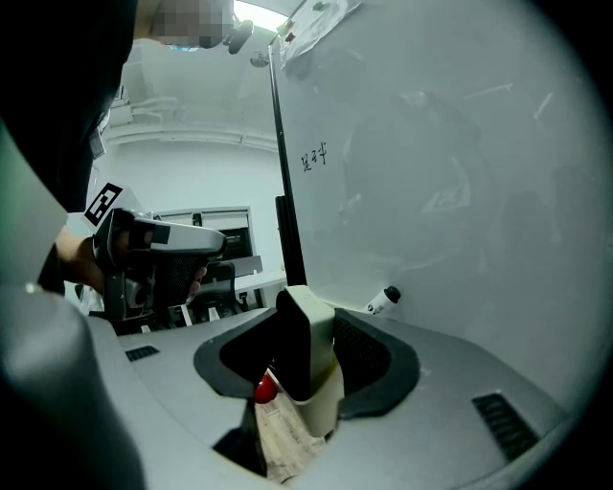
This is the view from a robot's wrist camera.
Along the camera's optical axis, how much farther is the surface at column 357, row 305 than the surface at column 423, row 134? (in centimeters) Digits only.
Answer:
7.3
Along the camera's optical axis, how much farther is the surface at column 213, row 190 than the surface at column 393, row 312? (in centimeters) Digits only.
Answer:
177.0
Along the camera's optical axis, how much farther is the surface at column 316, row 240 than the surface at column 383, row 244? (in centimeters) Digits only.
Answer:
6.9
